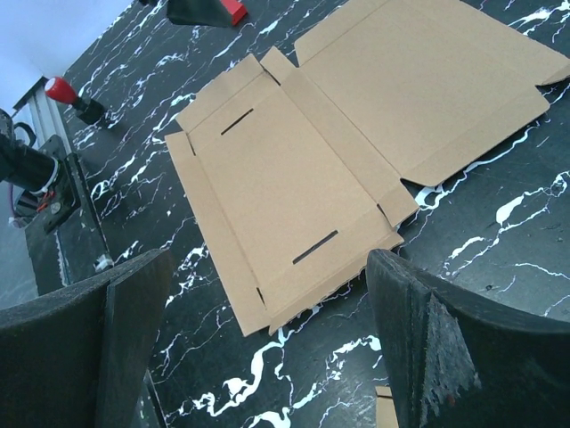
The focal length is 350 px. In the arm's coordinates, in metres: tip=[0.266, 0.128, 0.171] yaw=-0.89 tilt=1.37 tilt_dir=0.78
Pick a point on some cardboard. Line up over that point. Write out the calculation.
Cardboard: at (291, 156)
Spot straight below the gripper: (358, 318)
Offset right in the picture ≈ -0.052 m
Offset up in the picture ≈ 0.169 m
Picture right, in the arm's axes = (cos(yaw), sin(yaw)) = (cos(-0.89), sin(-0.89)) = (0.629, -0.777)
Picture up, in the arm's axes = (-sin(yaw), cos(yaw)) = (0.777, 0.629)
Move = offset right · picture right + offset up · picture up = -0.052 · (0.629, -0.777) + 0.169 · (0.777, 0.629) = (0.099, 0.147) m
Target = tip + move = (0.266, 0.128) + (0.099, 0.147) = (0.365, 0.275) m
Distance to move = √(0.099² + 0.147²) = 0.177 m
Lined up before moving (within 0.02 m)? 0.177 ≥ 0.02, so no
